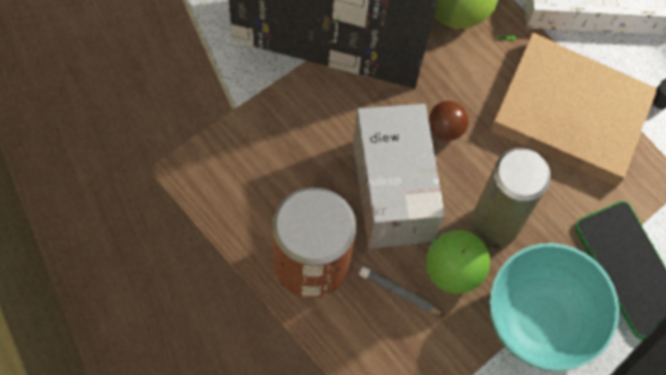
**Question:** What distance is the pen @ (x=400, y=291) from the camera at? Reply in plain English.
**Answer:** About 97.4cm.

**Question:** From this vantage point, how far off is the surface at (x=517, y=20)? Reply in plain English.
**Answer:** I'd say 111.8cm.

**Question:** Which is the more faraway one, the surface at (x=65, y=360) or the phone @ (x=630, y=265)? Reply in plain English.
**Answer:** Farther: the surface at (x=65, y=360)

**Question:** Looking at this photo, would you say the can @ (x=312, y=241) is nearer to the camera than the surface at (x=443, y=38)?
**Answer:** Yes

**Question:** Quick one: depth of the surface at (x=377, y=21)? Reply in plain English.
**Answer:** It's roughly 97.9cm from the lens.

